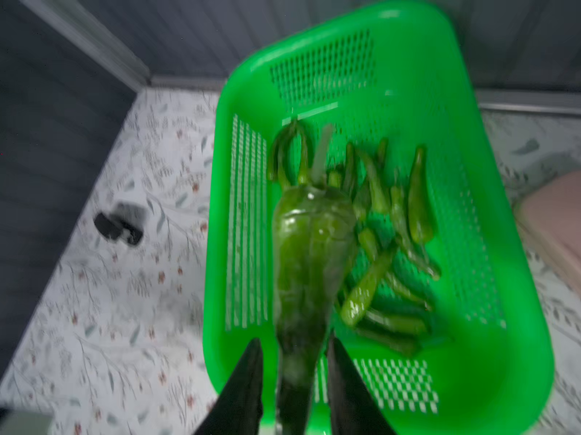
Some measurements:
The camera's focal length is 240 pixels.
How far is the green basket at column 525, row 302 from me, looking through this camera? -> The depth at the green basket at column 525, row 302 is 15.3 cm.
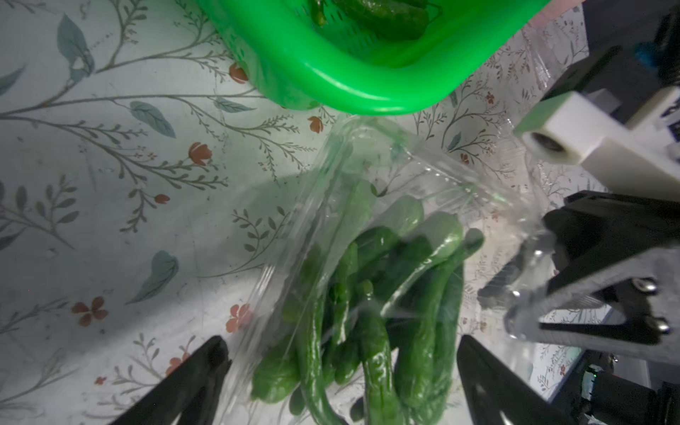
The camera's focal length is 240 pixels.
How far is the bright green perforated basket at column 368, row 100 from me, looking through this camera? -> The depth at the bright green perforated basket at column 368, row 100 is 7.8 cm.
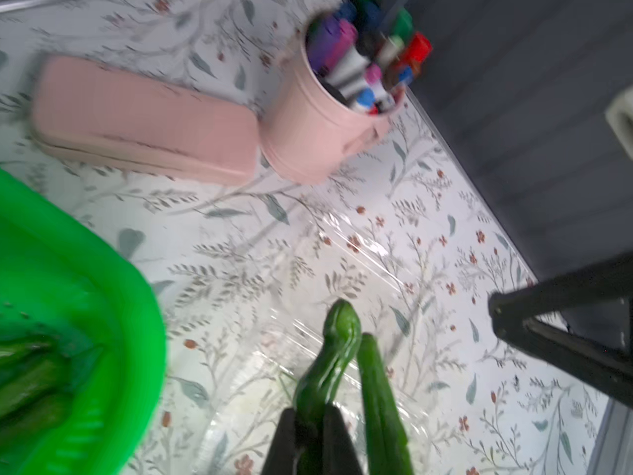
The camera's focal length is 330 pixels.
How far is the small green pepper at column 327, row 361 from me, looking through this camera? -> The depth at the small green pepper at column 327, row 361 is 10.5 cm.
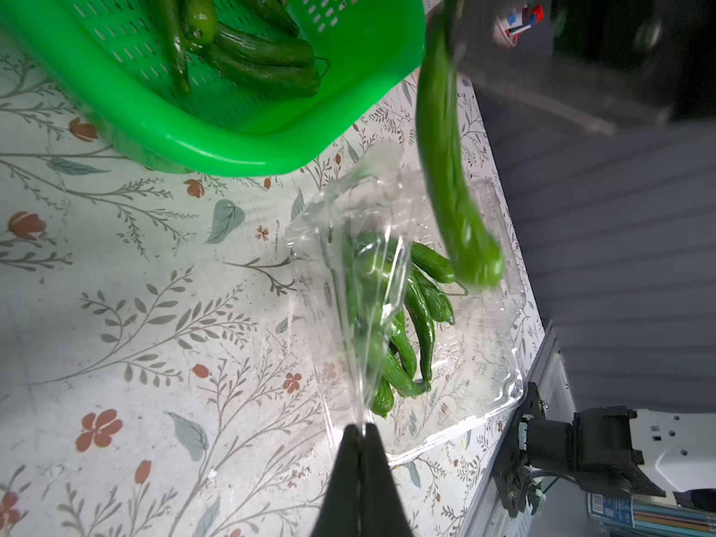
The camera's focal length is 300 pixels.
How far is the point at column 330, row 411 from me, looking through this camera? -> The depth at the point at column 330, row 411 is 23.2 cm.
